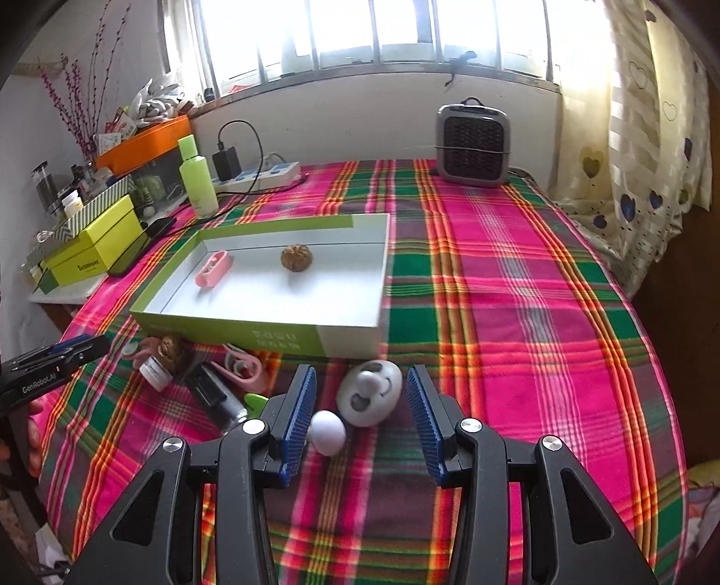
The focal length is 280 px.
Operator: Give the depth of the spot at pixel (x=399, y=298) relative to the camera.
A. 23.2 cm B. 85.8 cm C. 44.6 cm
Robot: A. 23.2 cm
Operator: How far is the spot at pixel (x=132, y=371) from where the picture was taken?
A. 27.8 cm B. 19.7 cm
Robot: B. 19.7 cm
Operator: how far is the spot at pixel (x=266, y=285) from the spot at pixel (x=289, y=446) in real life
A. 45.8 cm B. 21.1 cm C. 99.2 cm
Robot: B. 21.1 cm
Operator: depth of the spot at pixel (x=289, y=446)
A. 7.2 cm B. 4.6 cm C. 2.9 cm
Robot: A. 7.2 cm
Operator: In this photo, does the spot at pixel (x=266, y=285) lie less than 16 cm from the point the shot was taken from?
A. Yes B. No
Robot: B. No
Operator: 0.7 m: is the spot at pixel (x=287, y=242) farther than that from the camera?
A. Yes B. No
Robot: B. No
